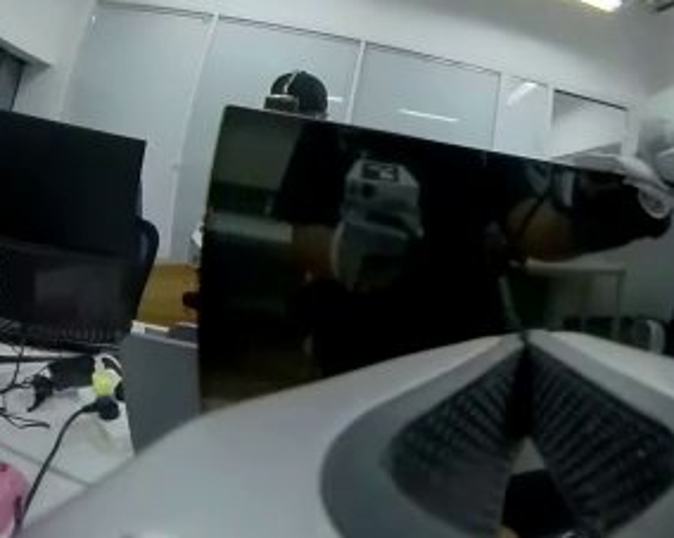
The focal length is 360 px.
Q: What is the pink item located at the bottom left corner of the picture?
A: It is a partly visible pink object with a rounded shape.
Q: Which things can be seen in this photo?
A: Monitors, a desk, cables, a black cap, wall panels and a ceiling light.
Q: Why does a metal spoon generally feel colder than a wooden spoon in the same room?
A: Metal conducts heat away from the hand more quickly than wood does.
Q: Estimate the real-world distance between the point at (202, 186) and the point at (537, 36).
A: 9.8 feet
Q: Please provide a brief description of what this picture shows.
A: The picture shows an office-like room with dark screens, a cluttered white desk with cables, and part of a grey and white device in the foreground.
